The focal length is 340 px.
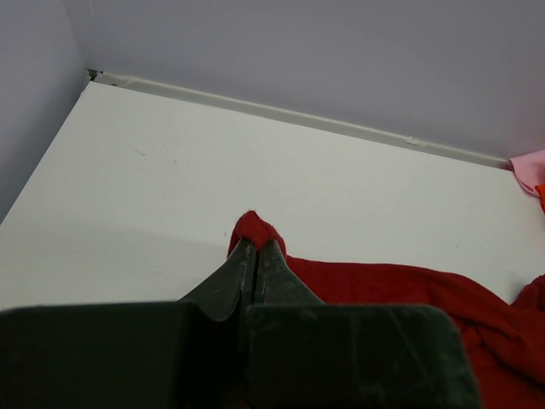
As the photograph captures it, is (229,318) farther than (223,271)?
No

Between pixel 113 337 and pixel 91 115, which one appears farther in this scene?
pixel 91 115

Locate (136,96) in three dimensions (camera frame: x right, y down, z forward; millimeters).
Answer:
(-235, -186, 581)

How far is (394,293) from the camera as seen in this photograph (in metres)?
0.457

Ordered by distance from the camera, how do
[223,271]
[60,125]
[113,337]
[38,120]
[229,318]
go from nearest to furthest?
[113,337]
[229,318]
[223,271]
[38,120]
[60,125]

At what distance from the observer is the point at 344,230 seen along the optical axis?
1.657ft

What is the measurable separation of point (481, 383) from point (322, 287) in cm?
22.4

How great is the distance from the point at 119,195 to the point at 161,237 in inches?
3.55

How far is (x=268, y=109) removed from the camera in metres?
0.626

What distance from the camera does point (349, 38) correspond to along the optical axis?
0.507 m

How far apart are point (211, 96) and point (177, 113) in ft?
0.262

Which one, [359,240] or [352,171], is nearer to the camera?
[359,240]

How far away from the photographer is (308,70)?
1.842ft

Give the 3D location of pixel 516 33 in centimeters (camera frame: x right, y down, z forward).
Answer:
(34.6, -24.2, 47.2)

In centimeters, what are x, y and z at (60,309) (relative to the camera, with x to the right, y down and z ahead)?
(-2.2, 1.1, 3.5)

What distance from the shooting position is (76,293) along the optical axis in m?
0.395

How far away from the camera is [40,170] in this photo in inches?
18.65

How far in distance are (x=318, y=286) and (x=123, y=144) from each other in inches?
14.26

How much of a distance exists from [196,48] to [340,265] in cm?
41.4

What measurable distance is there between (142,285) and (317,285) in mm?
223

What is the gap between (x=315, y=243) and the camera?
485mm

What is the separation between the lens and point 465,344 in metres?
0.419

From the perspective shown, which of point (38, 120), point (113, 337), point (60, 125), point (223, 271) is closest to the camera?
point (113, 337)
